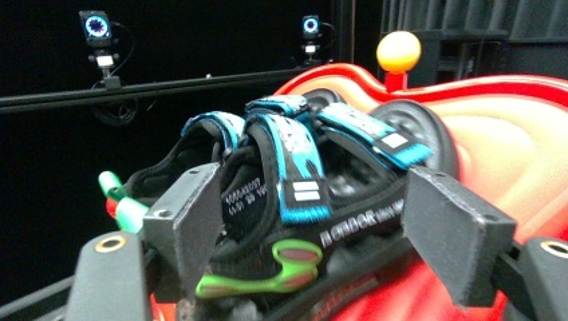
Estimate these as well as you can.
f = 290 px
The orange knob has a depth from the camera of 23.2 cm.
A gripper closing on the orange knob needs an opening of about 3.4 cm.
